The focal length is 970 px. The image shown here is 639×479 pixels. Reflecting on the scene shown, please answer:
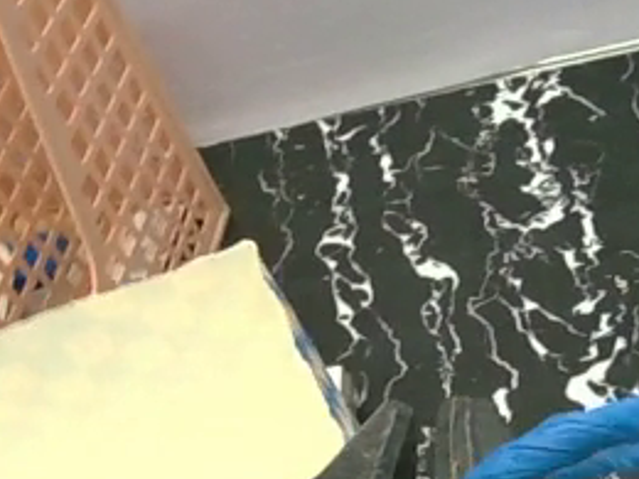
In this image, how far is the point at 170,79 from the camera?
75.5 cm

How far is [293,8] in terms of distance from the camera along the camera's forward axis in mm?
713

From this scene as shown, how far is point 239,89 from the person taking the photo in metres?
0.758

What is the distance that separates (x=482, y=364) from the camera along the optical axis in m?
0.549

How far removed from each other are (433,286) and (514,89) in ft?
0.618

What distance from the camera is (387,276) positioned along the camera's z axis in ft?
2.027

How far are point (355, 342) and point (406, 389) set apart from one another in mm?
51

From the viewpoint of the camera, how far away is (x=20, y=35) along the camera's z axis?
0.503m

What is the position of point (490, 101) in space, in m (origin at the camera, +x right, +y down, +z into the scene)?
(0.125, -0.100, 0.703)

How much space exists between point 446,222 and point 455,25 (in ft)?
0.552

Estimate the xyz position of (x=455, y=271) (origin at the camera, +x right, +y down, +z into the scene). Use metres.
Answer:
(0.086, 0.020, 0.603)

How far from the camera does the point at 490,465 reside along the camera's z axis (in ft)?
0.333

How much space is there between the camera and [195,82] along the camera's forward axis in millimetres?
756

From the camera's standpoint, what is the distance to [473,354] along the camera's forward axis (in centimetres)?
55.5

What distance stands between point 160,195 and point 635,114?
1.048 ft

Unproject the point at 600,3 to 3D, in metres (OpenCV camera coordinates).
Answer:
(0.207, -0.174, 0.701)

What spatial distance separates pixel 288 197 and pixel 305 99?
9.7 cm
